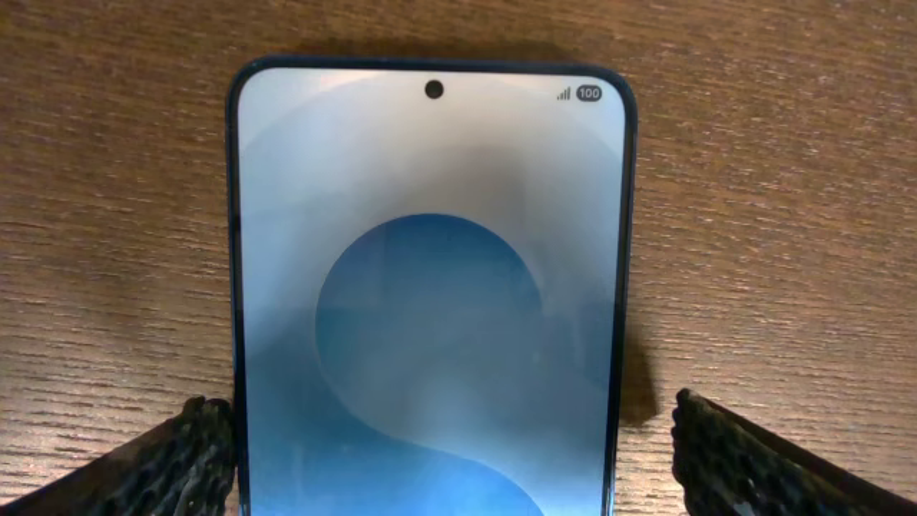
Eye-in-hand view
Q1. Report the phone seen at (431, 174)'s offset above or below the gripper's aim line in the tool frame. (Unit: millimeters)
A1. The gripper should go 47 mm up.

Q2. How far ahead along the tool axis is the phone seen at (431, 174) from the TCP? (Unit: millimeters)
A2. 19 mm from the fingertips.

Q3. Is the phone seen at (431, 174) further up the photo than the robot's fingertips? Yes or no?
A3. Yes.

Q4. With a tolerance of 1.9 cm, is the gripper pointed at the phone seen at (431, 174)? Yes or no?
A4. No

